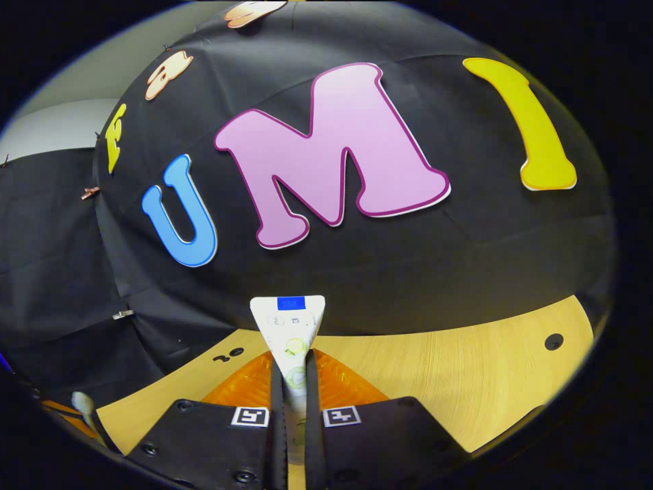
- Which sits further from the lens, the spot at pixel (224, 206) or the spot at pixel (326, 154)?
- The spot at pixel (224, 206).
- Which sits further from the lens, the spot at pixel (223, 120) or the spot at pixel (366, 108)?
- The spot at pixel (223, 120).
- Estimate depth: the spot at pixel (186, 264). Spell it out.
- Fifty-five centimetres.
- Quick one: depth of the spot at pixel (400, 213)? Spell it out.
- Thirty-three centimetres.
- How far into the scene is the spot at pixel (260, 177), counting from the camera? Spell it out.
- Thirty-seven centimetres.
